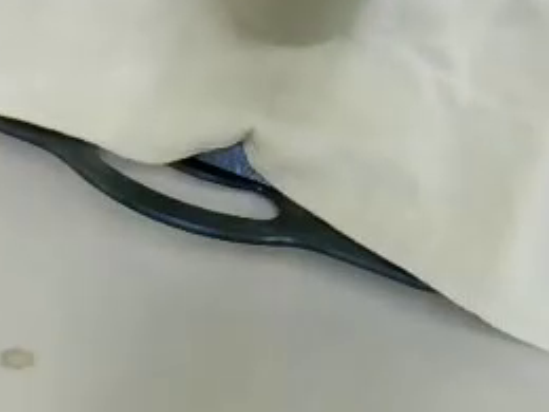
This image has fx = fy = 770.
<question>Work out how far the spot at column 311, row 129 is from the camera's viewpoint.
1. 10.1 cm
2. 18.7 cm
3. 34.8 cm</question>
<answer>3.</answer>
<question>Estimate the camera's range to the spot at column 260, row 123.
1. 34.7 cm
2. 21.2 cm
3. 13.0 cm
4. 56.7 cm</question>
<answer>1.</answer>
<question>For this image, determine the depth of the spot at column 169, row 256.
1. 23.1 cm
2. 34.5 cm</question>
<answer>2.</answer>
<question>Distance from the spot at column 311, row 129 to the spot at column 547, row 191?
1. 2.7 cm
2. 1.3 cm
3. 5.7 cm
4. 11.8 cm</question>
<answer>4.</answer>
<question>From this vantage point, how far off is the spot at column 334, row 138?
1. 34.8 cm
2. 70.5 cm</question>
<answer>1.</answer>
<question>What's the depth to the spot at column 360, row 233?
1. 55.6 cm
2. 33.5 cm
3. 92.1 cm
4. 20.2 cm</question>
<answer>2.</answer>
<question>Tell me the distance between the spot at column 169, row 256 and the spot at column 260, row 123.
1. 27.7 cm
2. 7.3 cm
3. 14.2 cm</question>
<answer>2.</answer>
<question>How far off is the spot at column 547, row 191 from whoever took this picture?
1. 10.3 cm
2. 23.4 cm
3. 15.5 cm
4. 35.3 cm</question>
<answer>4.</answer>
